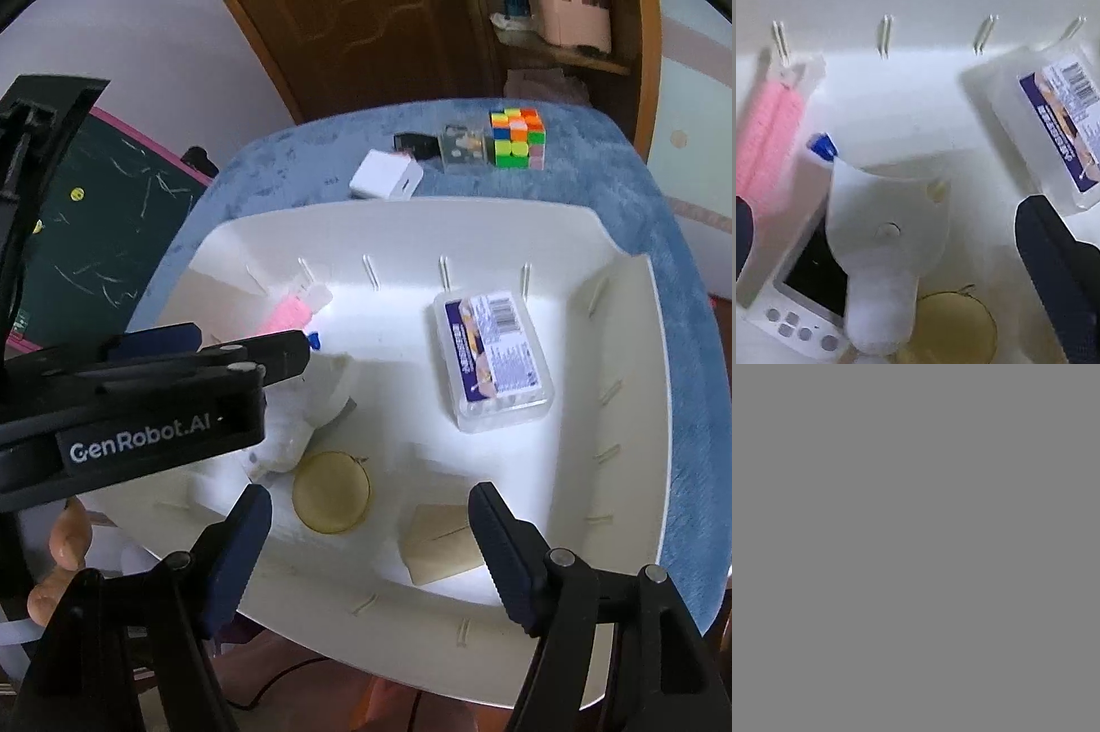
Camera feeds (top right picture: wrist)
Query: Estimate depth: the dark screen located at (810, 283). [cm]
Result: Maybe 18.4cm.
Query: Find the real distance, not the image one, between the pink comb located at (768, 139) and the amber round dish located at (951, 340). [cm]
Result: It's about 13.3cm.
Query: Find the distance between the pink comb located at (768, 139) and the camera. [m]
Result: It's roughly 0.199m from the lens.
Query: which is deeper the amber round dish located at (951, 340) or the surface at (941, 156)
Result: Probably the surface at (941, 156).
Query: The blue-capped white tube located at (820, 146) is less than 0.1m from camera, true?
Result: no
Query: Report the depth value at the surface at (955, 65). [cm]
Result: The depth is 24.2cm.
